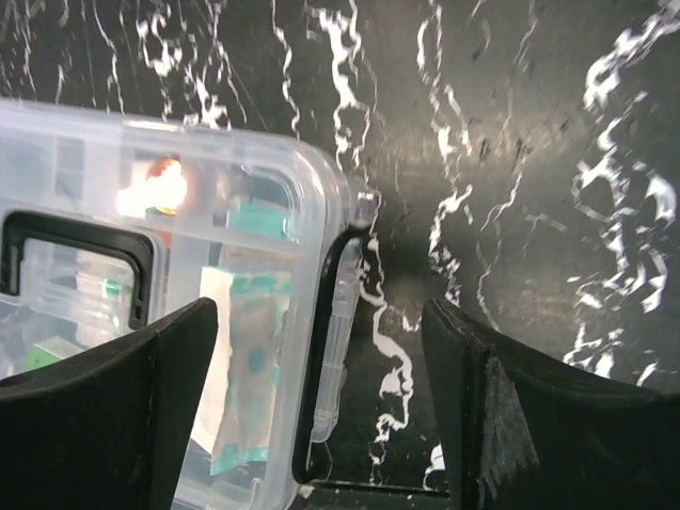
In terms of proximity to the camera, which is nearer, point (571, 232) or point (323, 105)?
point (571, 232)

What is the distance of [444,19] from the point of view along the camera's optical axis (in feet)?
0.829

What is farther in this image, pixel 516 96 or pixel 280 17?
pixel 280 17

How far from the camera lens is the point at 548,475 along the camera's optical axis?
6.7cm

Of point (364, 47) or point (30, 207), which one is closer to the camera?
point (30, 207)

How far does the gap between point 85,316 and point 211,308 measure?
78 millimetres

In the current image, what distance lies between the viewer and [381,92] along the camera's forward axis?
266 millimetres

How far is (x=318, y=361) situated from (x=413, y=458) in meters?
0.174

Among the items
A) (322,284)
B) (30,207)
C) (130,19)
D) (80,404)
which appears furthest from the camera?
(130,19)

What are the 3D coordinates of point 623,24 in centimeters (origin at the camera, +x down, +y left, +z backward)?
(-12.8, -15.7, -23.1)

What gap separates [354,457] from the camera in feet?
0.987

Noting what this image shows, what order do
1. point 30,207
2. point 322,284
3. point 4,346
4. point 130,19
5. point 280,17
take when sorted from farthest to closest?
point 130,19 → point 280,17 → point 4,346 → point 30,207 → point 322,284

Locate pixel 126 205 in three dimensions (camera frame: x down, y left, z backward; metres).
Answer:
(-0.020, 0.087, -0.170)

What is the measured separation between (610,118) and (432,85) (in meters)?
0.103

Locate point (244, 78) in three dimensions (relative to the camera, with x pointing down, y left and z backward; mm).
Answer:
(-121, 65, -287)

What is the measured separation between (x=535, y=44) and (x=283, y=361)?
22.7 centimetres

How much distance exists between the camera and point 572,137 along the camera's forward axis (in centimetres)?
24.4

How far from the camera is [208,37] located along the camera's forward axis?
0.290 m

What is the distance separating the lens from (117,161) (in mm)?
169

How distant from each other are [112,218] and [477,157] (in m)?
0.203

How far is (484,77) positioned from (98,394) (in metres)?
0.256

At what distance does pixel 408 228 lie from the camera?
0.273 meters

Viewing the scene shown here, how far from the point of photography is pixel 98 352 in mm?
92
